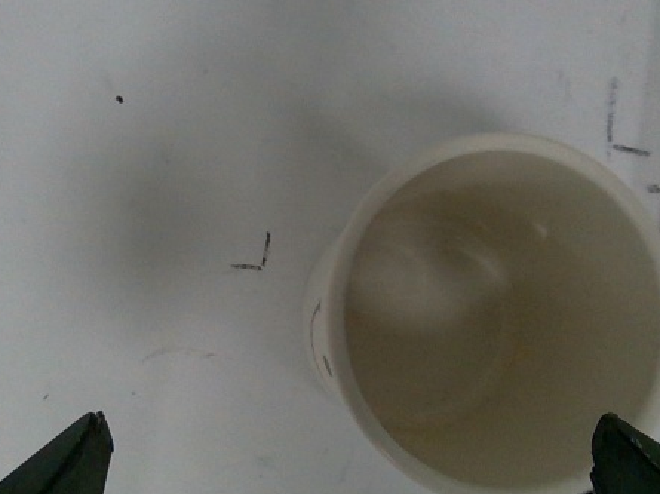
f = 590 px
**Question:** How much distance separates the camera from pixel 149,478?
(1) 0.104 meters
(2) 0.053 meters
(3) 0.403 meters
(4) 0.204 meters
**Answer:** 4

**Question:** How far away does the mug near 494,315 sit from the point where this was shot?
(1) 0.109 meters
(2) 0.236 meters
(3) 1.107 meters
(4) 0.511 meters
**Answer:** 2

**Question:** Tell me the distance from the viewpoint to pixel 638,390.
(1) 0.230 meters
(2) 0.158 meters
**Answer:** 2

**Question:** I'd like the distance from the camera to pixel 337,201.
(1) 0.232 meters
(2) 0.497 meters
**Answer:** 1

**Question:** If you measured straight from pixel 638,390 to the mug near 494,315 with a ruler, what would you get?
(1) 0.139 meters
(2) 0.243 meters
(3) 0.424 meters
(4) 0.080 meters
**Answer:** 4

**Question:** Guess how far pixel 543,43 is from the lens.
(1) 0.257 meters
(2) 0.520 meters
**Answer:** 1

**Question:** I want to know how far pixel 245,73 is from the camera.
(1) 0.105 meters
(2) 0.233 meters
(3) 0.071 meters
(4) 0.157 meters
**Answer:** 2

